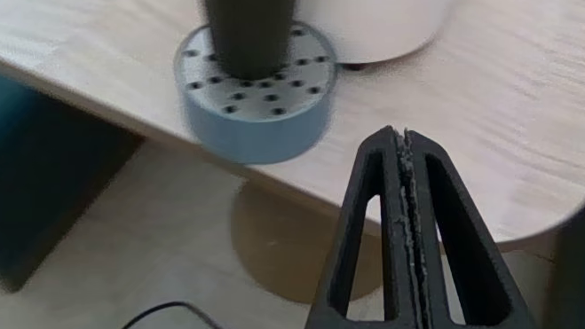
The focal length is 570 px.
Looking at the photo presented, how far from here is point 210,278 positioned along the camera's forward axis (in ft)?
3.85

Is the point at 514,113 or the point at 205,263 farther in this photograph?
the point at 205,263

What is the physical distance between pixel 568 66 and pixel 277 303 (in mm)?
777

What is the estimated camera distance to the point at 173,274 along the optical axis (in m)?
1.18

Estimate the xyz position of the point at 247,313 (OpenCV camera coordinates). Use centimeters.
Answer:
(-8.7, 29.3, 112.9)

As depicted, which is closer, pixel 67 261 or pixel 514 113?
pixel 514 113

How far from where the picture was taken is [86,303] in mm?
1147

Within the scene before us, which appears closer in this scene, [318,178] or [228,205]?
[318,178]

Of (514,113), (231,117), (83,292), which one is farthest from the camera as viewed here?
(83,292)

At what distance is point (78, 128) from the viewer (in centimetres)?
107.1

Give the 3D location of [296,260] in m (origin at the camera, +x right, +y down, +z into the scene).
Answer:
(0.009, 0.200, 1.195)

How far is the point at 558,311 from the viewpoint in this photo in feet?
2.80

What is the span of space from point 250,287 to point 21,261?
0.43 metres

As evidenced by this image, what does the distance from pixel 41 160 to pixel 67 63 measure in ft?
1.75

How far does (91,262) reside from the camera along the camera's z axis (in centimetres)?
119.9

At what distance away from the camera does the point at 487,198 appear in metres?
0.43

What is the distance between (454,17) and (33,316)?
97.7 centimetres

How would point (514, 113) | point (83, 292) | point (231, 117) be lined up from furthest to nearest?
point (83, 292) → point (514, 113) → point (231, 117)

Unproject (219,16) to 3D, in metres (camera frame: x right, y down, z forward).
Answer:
(-0.047, -0.098, 0.383)

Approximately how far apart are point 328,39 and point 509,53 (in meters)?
0.18

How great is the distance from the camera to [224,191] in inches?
51.31

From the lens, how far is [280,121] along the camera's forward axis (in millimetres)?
411

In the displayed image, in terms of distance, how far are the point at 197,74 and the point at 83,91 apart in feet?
0.41
